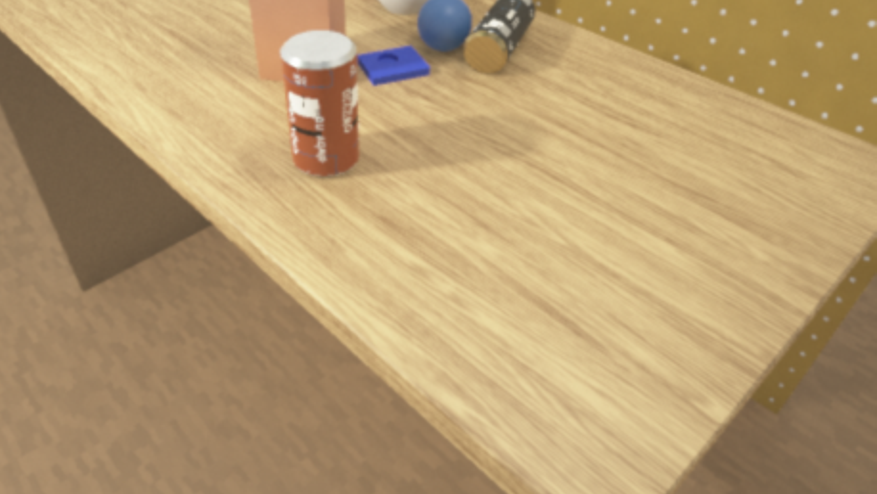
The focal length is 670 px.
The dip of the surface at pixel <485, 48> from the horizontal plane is 89°.
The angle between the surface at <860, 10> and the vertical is 0°.
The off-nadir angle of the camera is 46°.
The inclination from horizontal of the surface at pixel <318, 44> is 0°.
